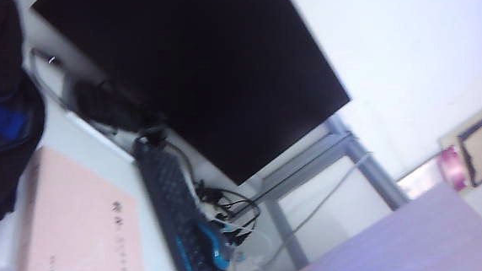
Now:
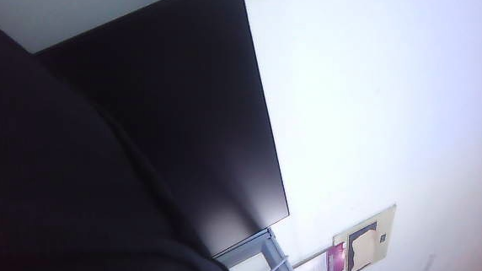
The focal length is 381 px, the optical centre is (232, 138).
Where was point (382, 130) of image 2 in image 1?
[457, 0]
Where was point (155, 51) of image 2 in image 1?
out of view
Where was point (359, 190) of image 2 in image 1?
[452, 79]
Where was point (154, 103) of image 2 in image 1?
[185, 2]
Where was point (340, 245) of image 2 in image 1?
[451, 149]
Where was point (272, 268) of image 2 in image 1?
[366, 173]
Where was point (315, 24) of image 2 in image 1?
out of view
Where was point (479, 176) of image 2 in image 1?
out of view
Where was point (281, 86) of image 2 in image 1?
out of view
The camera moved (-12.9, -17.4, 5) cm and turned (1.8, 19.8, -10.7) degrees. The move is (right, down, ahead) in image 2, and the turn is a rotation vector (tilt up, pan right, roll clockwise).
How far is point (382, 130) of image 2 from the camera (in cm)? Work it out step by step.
Match in image 1: (457, 0)
Lens distortion: small
Corrected for the turn = (457, 0) rotated by (-1.8, -19.8, 10.7) degrees = (321, 57)
Parallax in y = 57 - 130 = -73 px
Pixels from centre = 57 - 138 = -81 px
Depth = (focal length * move down - pixels from centre * move ahead) / parallax = (381 * (-17.4) - (-81) * 5) / (-73) = (-6629.4 - (-405)) / (-73) = -6224.4 / (-73) = 85.3 cm
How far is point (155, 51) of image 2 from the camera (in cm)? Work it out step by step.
Match in image 1: out of view, so can't triangulate
Estimated depth ~ 44.8 cm
